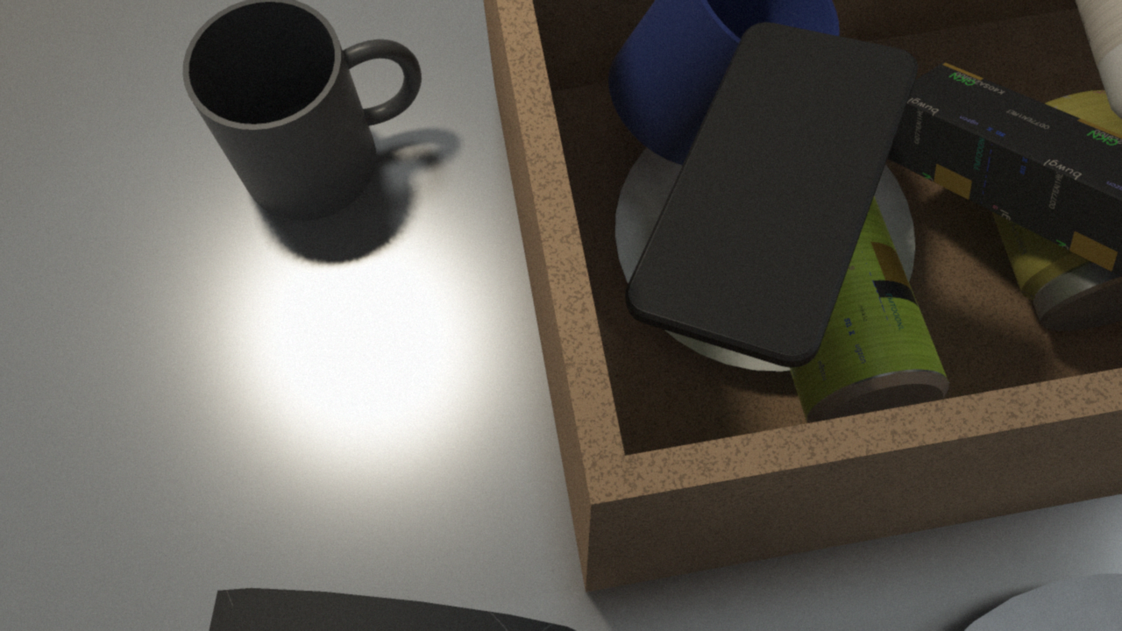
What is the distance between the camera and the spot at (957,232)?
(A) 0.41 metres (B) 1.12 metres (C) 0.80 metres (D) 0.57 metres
(D) 0.57 metres
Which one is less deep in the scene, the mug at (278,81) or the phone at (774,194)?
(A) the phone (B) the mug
(A) the phone
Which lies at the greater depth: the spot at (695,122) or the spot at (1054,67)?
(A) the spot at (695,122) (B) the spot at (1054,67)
(B) the spot at (1054,67)
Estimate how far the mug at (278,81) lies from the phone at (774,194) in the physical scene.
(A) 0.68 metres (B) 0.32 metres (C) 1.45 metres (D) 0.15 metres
(B) 0.32 metres
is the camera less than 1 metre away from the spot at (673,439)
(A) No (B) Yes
(B) Yes
